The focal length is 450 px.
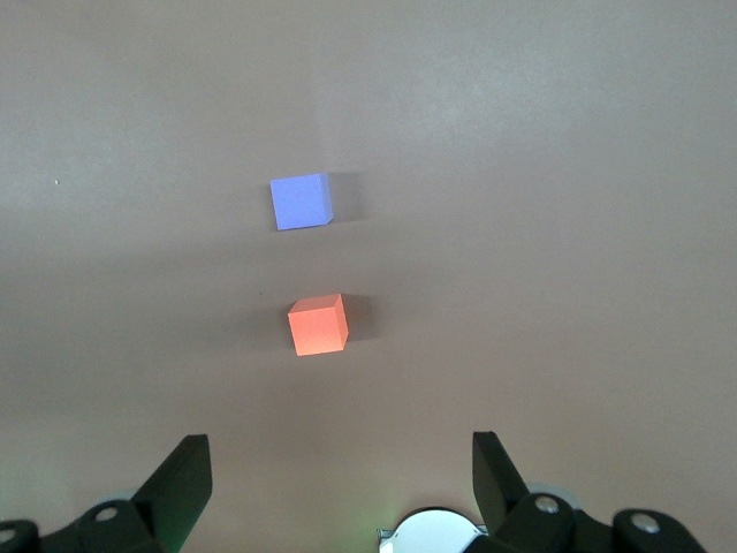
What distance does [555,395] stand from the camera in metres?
0.639

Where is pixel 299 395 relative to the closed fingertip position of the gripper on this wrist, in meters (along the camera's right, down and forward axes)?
(-0.096, 0.116, 0.503)

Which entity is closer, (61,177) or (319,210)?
(319,210)

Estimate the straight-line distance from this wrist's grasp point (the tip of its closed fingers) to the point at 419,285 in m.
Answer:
0.455

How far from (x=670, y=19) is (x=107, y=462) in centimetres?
100.4

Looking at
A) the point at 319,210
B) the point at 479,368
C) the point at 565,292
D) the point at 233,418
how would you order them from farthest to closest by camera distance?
the point at 233,418 → the point at 479,368 → the point at 565,292 → the point at 319,210

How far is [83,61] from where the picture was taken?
0.561 m

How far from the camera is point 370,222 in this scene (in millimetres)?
591

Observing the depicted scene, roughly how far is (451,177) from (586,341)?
295 mm

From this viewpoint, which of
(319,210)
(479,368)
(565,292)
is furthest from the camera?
(479,368)

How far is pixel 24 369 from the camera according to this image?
68.6 cm

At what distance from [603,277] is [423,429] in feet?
1.097

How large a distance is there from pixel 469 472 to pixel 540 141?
49.2 centimetres

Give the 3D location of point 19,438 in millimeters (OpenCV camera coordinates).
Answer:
(-576, 261, 722)

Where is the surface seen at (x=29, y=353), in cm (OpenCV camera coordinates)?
(-52.5, 11.5, 67.8)

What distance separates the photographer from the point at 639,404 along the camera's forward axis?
0.633 meters

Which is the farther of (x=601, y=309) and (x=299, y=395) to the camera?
(x=299, y=395)

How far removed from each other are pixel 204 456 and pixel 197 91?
1.756 feet

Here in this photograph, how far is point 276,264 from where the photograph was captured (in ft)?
2.017

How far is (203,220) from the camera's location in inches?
23.82

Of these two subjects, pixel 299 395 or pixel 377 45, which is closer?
pixel 377 45

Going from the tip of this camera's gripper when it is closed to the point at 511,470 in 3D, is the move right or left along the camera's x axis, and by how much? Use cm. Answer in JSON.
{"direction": "right", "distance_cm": 5.0}

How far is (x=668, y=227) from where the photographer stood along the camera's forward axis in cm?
56.6

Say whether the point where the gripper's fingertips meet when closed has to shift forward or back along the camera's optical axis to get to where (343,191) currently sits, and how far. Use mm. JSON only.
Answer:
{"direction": "forward", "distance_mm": 419}

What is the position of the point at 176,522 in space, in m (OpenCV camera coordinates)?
(-0.055, 0.068, 0.124)

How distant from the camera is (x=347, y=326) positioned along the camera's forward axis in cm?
62.0

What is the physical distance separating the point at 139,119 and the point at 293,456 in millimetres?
533
